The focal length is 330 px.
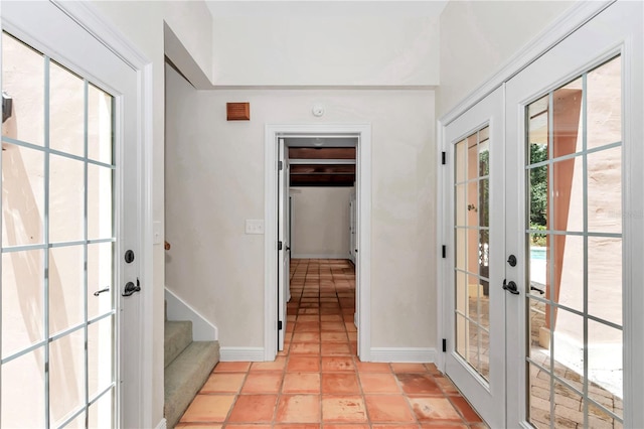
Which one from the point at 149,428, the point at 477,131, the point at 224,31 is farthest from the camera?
the point at 224,31

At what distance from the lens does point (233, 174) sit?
8.98ft

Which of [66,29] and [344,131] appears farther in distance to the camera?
[344,131]

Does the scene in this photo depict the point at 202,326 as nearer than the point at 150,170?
No

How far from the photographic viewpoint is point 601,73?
1173 millimetres

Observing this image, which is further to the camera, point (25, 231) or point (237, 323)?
point (237, 323)

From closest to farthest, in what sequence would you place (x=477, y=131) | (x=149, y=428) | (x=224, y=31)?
1. (x=149, y=428)
2. (x=477, y=131)
3. (x=224, y=31)

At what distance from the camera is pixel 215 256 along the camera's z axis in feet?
9.03

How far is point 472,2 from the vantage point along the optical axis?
2047mm

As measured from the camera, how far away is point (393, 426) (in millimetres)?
1906

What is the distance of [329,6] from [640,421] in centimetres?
277

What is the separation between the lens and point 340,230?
32.7ft

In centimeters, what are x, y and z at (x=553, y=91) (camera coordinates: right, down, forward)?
(98, -52, 141)

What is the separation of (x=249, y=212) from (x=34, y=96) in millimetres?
1748

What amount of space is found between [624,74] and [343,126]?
73.1 inches

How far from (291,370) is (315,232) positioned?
739 centimetres

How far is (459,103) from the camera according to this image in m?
2.24

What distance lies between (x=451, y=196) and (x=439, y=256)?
0.48 meters

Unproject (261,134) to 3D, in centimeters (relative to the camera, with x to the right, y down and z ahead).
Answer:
(-50, -66, 273)

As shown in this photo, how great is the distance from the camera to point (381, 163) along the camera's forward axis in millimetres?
2730

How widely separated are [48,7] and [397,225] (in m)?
2.37

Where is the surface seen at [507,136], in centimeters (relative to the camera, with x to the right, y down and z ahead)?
(96, -40, 172)

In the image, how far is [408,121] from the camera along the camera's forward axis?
2.73 metres
